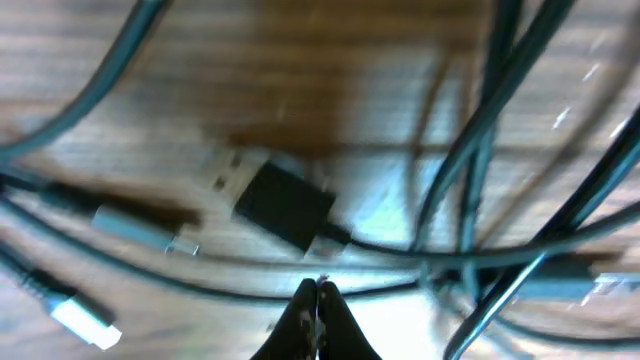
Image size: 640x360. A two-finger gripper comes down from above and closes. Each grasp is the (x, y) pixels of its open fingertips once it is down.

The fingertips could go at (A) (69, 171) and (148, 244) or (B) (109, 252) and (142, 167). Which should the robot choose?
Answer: B

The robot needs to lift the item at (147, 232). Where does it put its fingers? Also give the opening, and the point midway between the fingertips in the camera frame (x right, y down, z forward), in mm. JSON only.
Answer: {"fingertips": [[108, 240], [117, 175]], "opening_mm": 30, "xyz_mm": [-59, 9, 92]}

